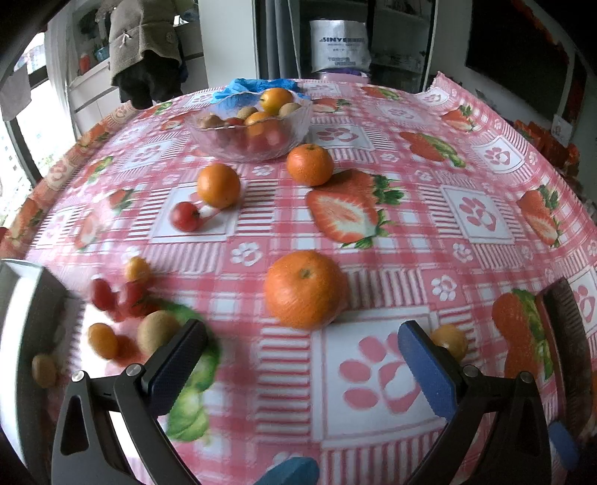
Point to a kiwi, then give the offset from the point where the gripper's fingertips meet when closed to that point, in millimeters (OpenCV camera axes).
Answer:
[157, 331], offset (-74, 5, -33)

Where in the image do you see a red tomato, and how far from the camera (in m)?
(185,215), 0.145 m

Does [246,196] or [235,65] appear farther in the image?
[235,65]

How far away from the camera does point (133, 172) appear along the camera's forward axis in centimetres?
21.9

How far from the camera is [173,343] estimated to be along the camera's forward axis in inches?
3.18

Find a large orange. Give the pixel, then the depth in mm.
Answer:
[304,289], 96 mm

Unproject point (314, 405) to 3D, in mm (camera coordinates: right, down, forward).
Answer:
(6, 72, 93)

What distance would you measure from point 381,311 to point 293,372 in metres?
0.058

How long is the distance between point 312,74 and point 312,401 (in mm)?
1341

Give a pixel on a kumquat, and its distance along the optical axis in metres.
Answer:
(450, 340), 0.089 metres

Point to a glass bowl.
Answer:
(299, 138)

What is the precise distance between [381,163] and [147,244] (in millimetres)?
224

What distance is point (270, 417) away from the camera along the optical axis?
89 millimetres

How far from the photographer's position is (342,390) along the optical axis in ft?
0.318

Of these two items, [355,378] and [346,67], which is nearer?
[355,378]

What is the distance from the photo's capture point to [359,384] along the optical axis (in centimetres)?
9.8

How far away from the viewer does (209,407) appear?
0.297 feet

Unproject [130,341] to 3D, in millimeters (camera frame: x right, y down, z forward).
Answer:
(-106, 54, 107)

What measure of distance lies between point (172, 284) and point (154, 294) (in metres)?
0.015

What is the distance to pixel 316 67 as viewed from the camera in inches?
35.91

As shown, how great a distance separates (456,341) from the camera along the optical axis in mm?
88

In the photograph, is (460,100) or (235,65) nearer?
(460,100)
